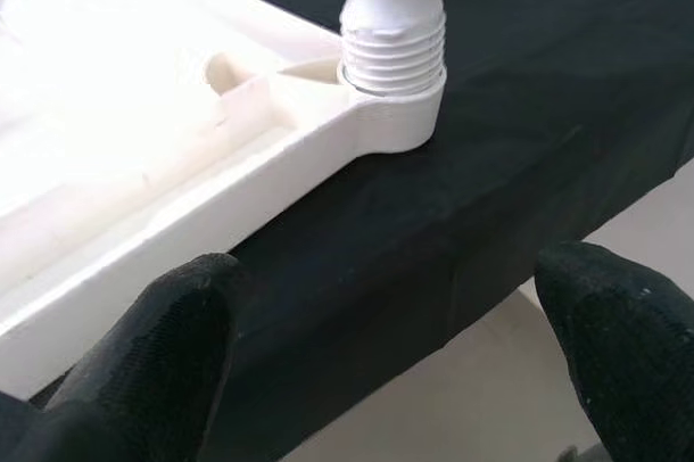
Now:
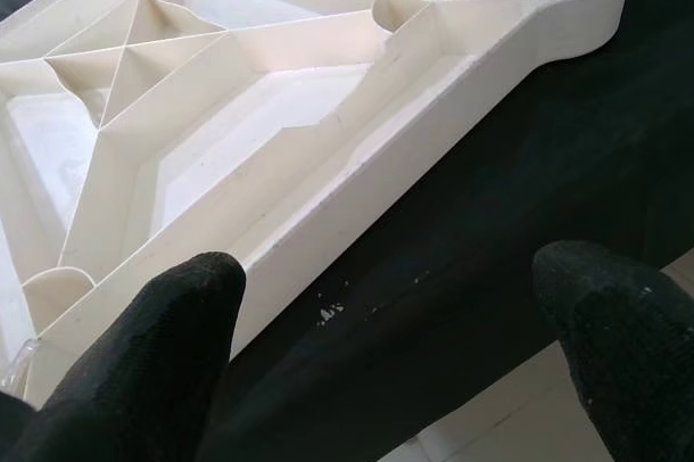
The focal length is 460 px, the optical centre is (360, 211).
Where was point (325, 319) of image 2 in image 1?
hidden
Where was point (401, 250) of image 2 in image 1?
hidden
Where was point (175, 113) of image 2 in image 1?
out of view
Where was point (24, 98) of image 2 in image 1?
out of view
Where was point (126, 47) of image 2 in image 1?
out of view
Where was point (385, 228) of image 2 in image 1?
hidden
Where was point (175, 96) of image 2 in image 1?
out of view
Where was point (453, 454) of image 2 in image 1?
out of view
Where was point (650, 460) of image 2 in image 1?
on the gripper
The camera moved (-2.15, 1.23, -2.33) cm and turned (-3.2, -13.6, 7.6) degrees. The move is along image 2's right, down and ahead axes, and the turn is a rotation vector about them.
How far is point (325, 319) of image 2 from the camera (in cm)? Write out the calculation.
Same point in image 1: hidden, so can't triangulate
Estimated depth ≈ 20.3 cm
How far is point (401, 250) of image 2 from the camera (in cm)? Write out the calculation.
Same point in image 1: hidden, so can't triangulate
Estimated depth ≈ 20.9 cm
